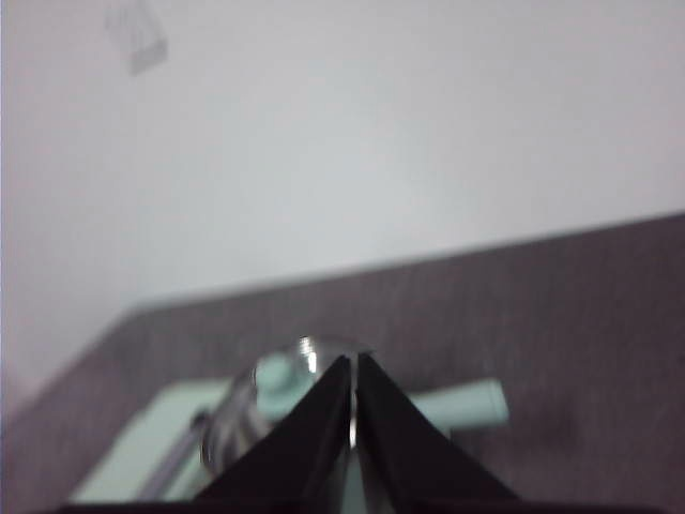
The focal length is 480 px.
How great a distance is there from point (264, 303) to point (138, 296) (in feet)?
1.171

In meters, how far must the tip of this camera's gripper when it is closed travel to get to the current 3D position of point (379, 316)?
0.602

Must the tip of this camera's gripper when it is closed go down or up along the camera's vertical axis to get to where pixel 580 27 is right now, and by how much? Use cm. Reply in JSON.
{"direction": "up", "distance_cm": 30.9}

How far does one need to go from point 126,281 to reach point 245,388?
2.435 ft

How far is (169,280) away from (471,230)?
636 mm

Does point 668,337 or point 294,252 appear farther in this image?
point 294,252

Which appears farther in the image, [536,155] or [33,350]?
[33,350]

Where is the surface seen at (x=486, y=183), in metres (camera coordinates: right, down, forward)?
(0.205, -0.108, 0.730)

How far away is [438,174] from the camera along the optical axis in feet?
2.442

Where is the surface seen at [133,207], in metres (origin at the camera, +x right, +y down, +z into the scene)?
(-0.427, -0.094, 0.950)

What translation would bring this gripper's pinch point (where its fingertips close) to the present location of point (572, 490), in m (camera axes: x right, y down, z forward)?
(0.181, 0.164, 0.275)

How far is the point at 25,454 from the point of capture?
0.740 metres

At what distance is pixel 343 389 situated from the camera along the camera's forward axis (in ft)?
0.330

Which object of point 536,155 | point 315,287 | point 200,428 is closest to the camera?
point 200,428

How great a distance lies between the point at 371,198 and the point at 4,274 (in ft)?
3.257

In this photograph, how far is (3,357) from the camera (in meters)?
1.384

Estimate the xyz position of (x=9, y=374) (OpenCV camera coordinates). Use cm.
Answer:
(-100.7, 35.0, 142.2)

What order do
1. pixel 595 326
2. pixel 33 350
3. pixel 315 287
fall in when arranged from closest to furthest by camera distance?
pixel 595 326 → pixel 315 287 → pixel 33 350

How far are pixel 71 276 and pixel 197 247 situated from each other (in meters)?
0.382

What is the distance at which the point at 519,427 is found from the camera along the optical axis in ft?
1.541

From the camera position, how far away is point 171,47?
765mm

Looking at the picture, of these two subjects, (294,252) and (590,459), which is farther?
(294,252)

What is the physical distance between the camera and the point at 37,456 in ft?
2.375

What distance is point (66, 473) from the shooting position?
665 millimetres

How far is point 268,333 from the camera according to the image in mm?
797

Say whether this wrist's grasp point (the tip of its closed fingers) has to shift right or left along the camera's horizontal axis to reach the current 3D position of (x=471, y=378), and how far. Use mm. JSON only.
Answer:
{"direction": "right", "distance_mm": 135}

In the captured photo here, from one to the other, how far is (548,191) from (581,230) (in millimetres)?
82
